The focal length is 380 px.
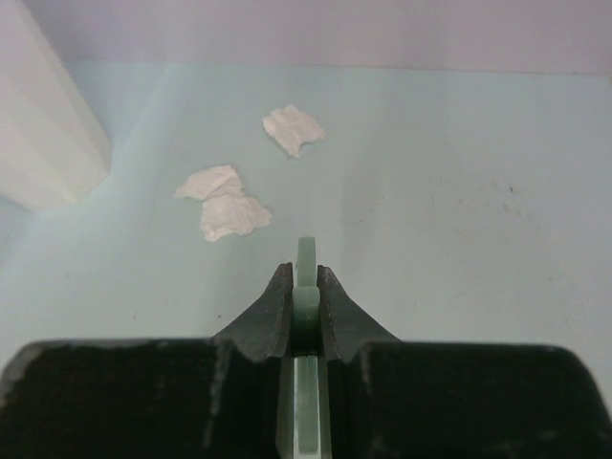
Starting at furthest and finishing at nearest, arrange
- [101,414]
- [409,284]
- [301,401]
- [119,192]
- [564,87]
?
1. [564,87]
2. [119,192]
3. [409,284]
4. [301,401]
5. [101,414]

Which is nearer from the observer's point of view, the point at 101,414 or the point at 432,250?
the point at 101,414

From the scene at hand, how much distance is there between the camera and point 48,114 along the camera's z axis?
43.7 centimetres

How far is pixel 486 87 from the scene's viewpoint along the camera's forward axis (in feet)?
1.928

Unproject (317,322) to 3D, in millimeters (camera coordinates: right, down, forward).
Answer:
(2, 26, 106)

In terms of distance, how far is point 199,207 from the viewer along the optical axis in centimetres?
51.4

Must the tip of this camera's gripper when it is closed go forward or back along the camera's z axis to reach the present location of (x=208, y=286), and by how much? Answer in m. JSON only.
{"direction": "forward", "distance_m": 0.307}

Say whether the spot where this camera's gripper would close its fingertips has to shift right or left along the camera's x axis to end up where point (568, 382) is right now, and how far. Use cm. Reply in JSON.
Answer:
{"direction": "right", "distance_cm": 2.4}

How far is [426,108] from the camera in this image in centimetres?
57.4

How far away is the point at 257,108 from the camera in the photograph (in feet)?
1.968

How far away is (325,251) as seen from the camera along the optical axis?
46.8 centimetres

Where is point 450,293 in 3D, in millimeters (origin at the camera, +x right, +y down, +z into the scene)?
(162, 70, 429)

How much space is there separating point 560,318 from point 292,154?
15.36 inches

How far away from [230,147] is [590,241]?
0.494m

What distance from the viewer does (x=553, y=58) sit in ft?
1.883

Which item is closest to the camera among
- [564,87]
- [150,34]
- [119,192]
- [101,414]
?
[101,414]

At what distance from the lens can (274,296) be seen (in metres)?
0.108

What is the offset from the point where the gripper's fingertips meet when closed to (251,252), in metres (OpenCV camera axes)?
(-0.074, 0.009, 0.325)

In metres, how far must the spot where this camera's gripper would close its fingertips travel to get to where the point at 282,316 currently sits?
0.055

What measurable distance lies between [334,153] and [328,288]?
0.448 m

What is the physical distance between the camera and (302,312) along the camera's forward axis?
0.108 metres

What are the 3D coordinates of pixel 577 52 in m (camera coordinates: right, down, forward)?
(0.404, -0.273, 0.560)

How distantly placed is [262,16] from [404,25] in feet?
0.716

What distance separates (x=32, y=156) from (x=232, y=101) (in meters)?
0.293

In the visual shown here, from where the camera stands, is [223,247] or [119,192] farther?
[119,192]

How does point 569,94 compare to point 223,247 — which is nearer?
point 223,247

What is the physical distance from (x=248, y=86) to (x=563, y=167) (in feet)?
1.616
